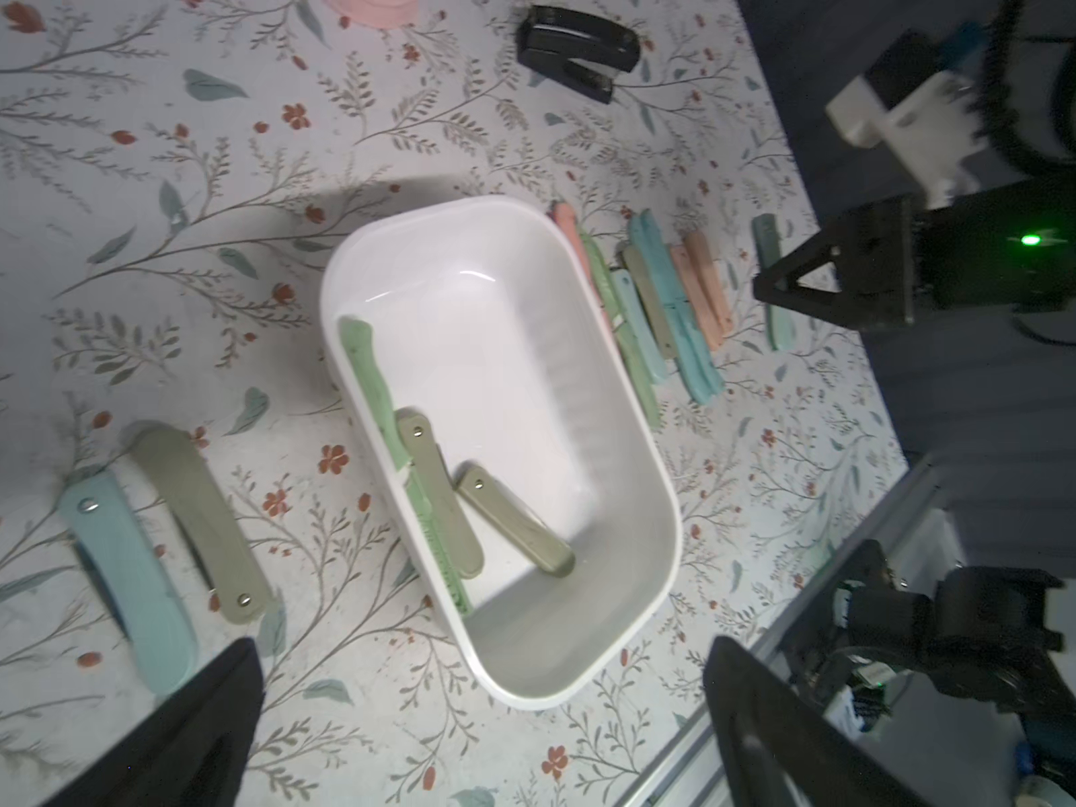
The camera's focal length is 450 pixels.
The longest visible dimension of the white storage box seen at (465, 284) is 24.6 cm.
From the lens, the white storage box seen at (465, 284) is about 32.0 cm away.
